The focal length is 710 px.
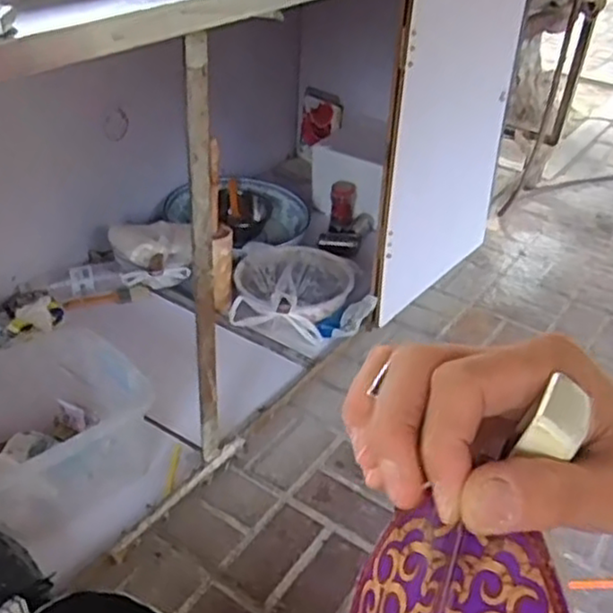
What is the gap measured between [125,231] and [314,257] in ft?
1.292

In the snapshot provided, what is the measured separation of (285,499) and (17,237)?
0.727m

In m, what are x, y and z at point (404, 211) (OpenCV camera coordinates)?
(0.210, -0.203, 1.528)

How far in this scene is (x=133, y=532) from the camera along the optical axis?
102.0cm

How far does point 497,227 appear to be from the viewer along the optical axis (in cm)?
199.0

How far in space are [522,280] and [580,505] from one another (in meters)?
1.672

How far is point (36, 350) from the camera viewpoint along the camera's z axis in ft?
3.811

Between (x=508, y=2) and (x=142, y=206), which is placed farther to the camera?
(x=142, y=206)

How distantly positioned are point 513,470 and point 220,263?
120.3 centimetres

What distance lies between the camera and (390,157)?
4.239 feet

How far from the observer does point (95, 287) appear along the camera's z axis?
1.447 meters

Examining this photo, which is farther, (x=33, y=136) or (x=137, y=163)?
(x=137, y=163)

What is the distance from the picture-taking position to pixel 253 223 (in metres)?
1.622

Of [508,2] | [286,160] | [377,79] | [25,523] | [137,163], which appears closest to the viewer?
[25,523]

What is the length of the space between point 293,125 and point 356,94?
0.213 meters

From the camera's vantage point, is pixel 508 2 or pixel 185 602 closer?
pixel 185 602

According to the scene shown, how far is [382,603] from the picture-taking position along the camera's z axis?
0.766 feet

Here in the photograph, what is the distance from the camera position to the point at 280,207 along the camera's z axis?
67.42 inches

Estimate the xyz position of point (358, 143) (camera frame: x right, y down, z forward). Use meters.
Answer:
(0.138, -0.438, 1.910)

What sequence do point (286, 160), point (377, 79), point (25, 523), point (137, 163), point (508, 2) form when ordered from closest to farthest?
point (25, 523) < point (508, 2) < point (137, 163) < point (377, 79) < point (286, 160)

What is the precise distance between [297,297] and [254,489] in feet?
1.196

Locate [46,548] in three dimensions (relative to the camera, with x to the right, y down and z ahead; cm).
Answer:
(-37.7, 34.9, 103.6)

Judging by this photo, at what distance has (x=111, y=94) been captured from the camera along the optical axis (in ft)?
4.654
